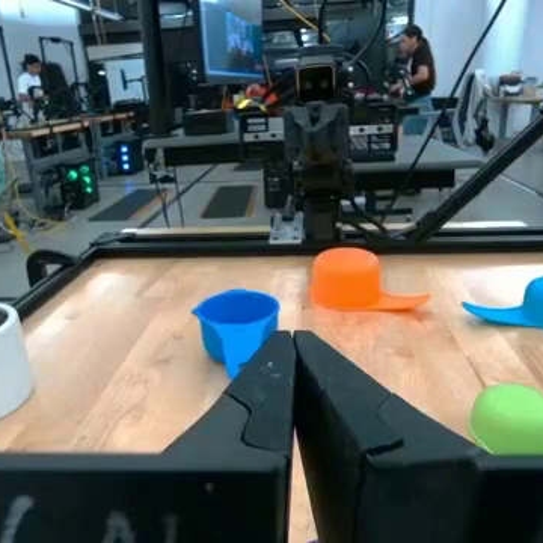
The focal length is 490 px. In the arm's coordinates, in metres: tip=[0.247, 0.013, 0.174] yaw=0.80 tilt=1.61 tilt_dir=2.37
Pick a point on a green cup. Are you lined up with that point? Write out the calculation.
Green cup: at (515, 417)
Where the gripper would land, going straight down: below the picture
Error right in the picture ≈ 0.165 m
Error up in the picture ≈ 0.196 m
Picture right, in the arm's axes = (cos(yaw), sin(yaw)) = (cos(0.80), sin(0.80)) = (0.697, 0.717)
Picture up, in the arm's axes = (-sin(yaw), cos(yaw)) = (-0.717, 0.697)
Move = error right × picture right + error up × picture up = 0.165 × (0.697, 0.717) + 0.196 × (-0.717, 0.697) = (-0.026, 0.255) m
Goal = tip + move = (0.247, 0.013) + (-0.026, 0.255) = (0.221, 0.268) m
Distance to move = √((-0.026)² + 0.255²) = 0.256 m
Lined up (within 0.02 m)? 0.256 ≥ 0.02, so no
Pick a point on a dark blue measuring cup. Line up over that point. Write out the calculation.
Dark blue measuring cup: at (227, 334)
Where the gripper would land, going straight down: below the picture
Error right in the picture ≈ -0.042 m
Error up in the picture ≈ 0.301 m
Picture right, in the arm's axes = (cos(yaw), sin(yaw)) = (cos(0.80), sin(0.80)) = (0.697, 0.717)
Picture up, in the arm's axes = (-sin(yaw), cos(yaw)) = (-0.717, 0.697)
Move = error right × picture right + error up × picture up = -0.042 × (0.697, 0.717) + 0.301 × (-0.717, 0.697) = (-0.245, 0.180) m
Goal = tip + move = (0.247, 0.013) + (-0.245, 0.180) = (0.002, 0.193) m
Distance to move = √((-0.245)² + 0.180²) = 0.304 m
Lined up before moving (within 0.02 m)? 0.304 ≥ 0.02, so no
